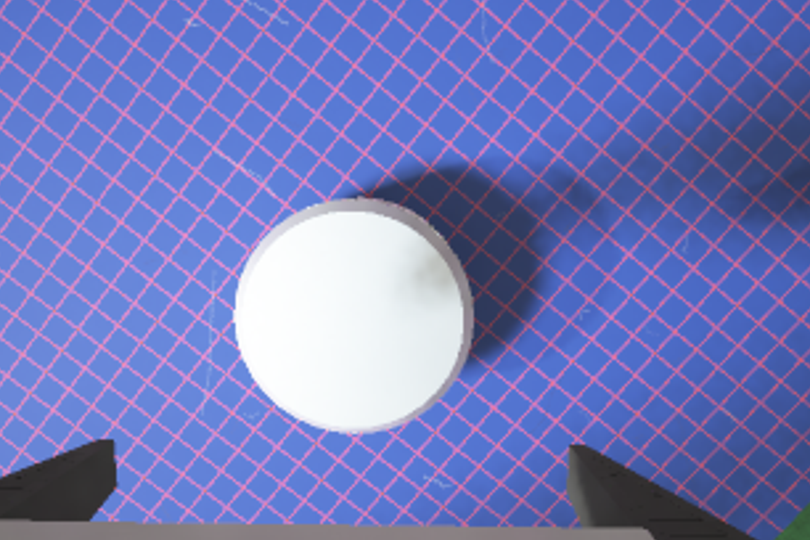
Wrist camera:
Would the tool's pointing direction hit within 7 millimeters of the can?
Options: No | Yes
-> No
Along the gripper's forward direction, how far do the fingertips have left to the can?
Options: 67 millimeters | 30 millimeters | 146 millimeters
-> 67 millimeters
